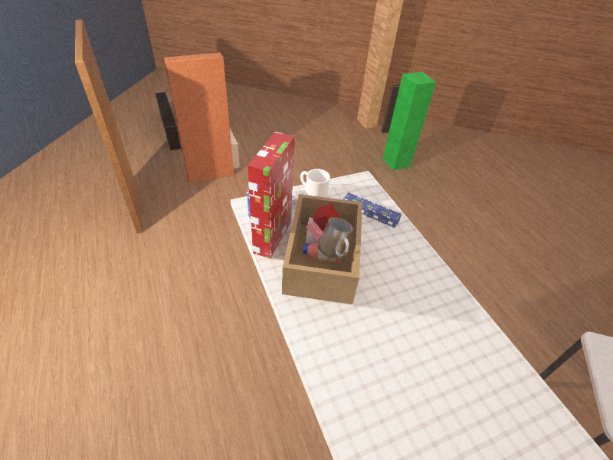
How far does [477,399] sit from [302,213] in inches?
27.62

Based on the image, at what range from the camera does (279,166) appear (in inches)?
39.28

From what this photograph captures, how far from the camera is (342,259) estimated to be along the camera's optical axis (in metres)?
1.180

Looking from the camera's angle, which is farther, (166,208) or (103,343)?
(166,208)

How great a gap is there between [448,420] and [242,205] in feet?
2.893

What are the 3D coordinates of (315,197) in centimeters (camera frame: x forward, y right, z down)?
(119.9, 2.8, -10.2)

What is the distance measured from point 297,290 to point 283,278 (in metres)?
0.058

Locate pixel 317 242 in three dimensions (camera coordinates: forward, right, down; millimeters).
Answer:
(1158, 34, 38)

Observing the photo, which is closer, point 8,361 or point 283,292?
point 283,292

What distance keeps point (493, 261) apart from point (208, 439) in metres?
1.931

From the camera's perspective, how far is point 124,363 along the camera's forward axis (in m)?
1.840

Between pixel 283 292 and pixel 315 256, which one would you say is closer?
pixel 283 292

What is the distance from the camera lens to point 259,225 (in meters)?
1.080

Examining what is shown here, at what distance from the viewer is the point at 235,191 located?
2.780m

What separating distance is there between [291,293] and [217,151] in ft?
6.204

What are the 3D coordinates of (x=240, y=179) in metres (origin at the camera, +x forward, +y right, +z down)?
(2.884, -0.492, -0.383)

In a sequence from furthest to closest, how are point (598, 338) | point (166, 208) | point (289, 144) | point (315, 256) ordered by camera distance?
point (166, 208) > point (598, 338) > point (315, 256) > point (289, 144)

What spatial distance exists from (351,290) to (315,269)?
11.9 centimetres

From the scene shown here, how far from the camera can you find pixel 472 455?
0.818m

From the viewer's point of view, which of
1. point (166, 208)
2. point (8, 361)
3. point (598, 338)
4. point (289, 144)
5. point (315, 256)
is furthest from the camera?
point (166, 208)

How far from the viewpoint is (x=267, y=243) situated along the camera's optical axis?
3.681ft

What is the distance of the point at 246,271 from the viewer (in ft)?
7.461

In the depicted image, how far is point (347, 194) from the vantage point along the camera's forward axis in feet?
4.435
